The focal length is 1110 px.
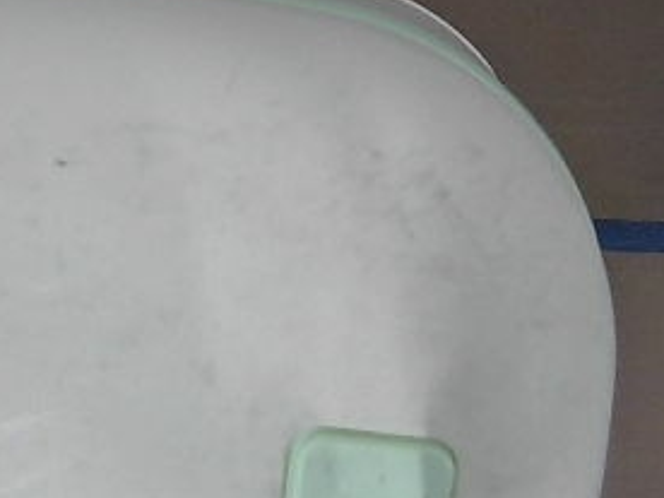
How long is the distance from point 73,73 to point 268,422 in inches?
2.32

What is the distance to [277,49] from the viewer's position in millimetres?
162

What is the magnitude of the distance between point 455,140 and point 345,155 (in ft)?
0.054

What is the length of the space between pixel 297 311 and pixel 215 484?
0.100 ft

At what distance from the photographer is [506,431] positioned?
16.9 cm

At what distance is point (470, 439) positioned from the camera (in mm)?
169

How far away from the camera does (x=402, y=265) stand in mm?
161

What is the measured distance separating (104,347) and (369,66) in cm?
5.7

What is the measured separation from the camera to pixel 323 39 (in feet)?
0.540

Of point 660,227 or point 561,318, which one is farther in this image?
point 660,227

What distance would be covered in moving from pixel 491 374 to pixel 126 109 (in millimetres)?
66

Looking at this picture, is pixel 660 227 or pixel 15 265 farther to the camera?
pixel 660 227

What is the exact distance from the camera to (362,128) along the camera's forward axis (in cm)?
15.9

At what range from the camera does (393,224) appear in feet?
0.526

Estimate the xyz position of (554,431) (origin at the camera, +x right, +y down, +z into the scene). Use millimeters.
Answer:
(34, 28, 171)

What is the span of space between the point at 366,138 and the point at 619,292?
0.689 feet

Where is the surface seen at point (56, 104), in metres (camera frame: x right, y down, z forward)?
(-0.040, -0.021, 0.160)

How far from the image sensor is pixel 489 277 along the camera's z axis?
0.163m

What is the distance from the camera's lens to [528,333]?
166 millimetres

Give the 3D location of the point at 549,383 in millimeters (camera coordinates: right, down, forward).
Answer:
(33, 20, 168)
